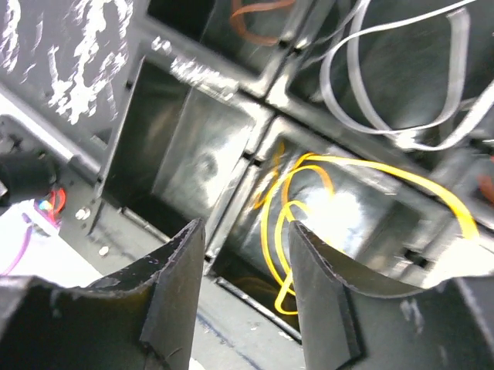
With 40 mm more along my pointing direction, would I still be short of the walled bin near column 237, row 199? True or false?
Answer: True.
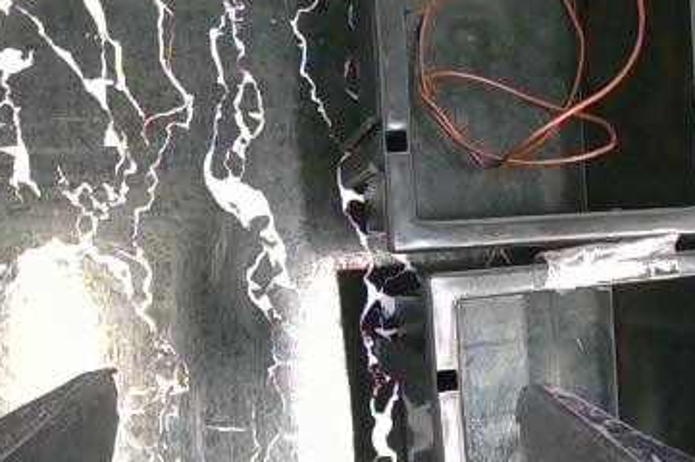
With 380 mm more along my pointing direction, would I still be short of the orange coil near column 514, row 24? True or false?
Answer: False.
